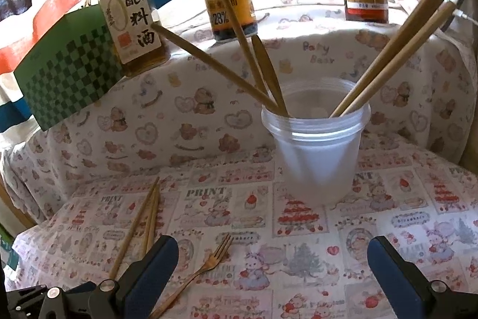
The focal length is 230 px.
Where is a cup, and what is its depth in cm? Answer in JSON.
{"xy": [317, 146], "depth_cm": 17.3}
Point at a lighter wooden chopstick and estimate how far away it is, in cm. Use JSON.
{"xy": [403, 37], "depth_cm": 12.3}
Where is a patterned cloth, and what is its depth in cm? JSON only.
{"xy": [292, 315], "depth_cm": 15.2}
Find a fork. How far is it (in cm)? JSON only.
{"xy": [217, 257], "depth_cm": 20.2}
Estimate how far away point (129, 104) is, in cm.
25.0
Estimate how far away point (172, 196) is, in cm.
27.6
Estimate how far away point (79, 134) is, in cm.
26.2
